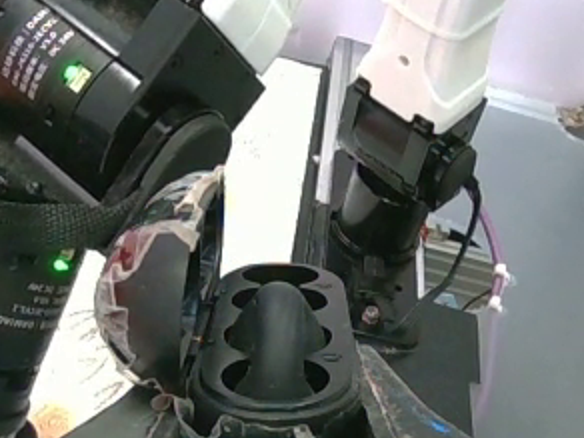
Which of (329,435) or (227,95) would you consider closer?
(329,435)

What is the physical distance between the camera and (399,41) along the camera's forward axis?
0.448m

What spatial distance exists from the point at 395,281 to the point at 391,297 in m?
0.017

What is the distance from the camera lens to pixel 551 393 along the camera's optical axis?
1.742ft

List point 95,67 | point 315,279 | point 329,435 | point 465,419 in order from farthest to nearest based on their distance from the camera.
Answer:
point 465,419 > point 95,67 > point 315,279 > point 329,435

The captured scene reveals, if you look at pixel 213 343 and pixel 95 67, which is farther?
pixel 95 67

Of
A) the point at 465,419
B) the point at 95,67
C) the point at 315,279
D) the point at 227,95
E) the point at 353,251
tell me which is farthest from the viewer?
the point at 353,251

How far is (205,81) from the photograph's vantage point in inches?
9.63

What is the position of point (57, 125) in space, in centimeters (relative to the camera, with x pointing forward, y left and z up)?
(23.6, 7.0, 2.8)

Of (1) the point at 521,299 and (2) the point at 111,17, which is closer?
(2) the point at 111,17

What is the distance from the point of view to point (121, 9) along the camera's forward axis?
24.2 cm

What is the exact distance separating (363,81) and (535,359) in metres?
0.233

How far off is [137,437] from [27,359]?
0.176 m

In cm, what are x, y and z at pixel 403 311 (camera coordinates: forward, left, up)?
(54.3, -7.7, -6.4)

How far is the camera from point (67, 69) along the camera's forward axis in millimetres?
231

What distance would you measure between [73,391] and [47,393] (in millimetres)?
14

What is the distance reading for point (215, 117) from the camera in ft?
0.803

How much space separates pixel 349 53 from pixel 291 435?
2.383 feet

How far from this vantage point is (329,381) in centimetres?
11.3

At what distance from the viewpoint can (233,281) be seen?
5.05 inches

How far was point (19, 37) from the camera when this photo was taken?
0.779ft

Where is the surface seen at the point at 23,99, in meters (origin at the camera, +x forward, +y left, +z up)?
(0.239, 0.082, 0.036)

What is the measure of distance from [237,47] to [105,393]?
0.262 m
